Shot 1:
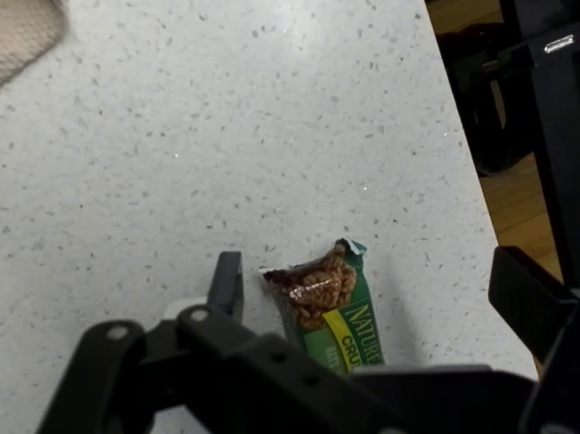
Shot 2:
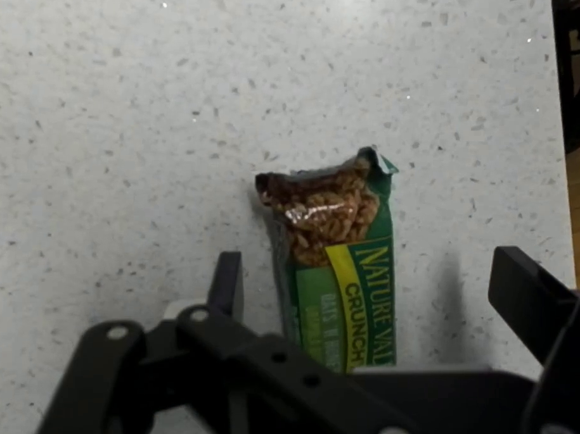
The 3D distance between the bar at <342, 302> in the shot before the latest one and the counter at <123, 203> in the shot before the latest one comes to 11.3cm.
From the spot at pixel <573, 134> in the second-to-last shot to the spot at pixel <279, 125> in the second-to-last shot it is 24.3cm.
